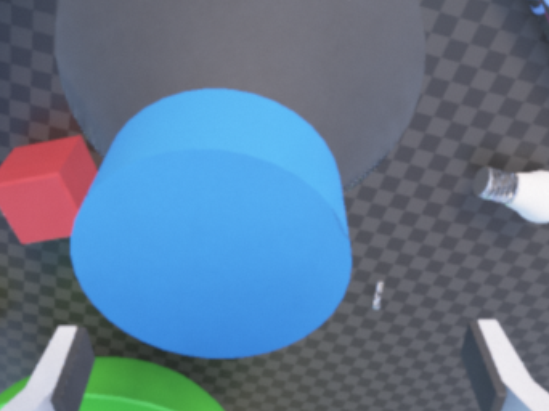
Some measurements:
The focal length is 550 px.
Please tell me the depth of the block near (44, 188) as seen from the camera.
Approx. 21.9 cm.

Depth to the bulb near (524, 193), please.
Approx. 23.4 cm.

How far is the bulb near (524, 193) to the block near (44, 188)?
Approx. 19.7 cm.

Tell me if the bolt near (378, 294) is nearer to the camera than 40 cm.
Yep.

